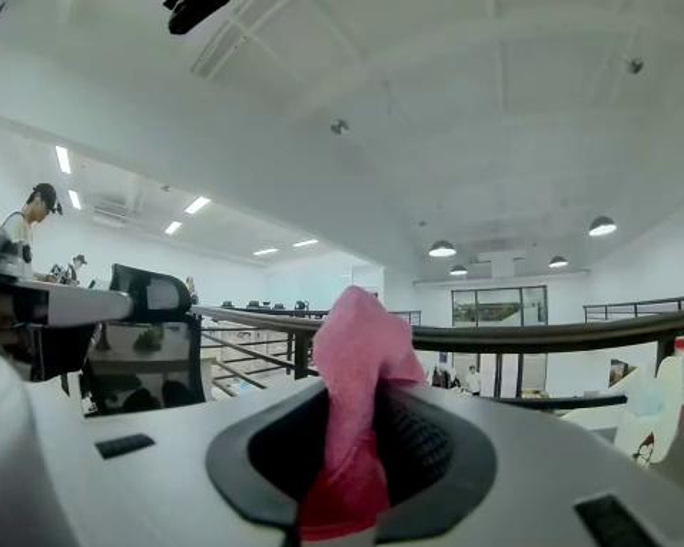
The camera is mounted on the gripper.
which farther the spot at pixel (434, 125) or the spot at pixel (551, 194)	the spot at pixel (551, 194)
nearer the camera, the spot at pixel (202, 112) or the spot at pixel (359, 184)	the spot at pixel (202, 112)
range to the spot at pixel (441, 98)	2.14 m
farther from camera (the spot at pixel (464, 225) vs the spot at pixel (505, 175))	the spot at pixel (464, 225)
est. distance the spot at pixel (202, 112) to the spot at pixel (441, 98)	2.82 m
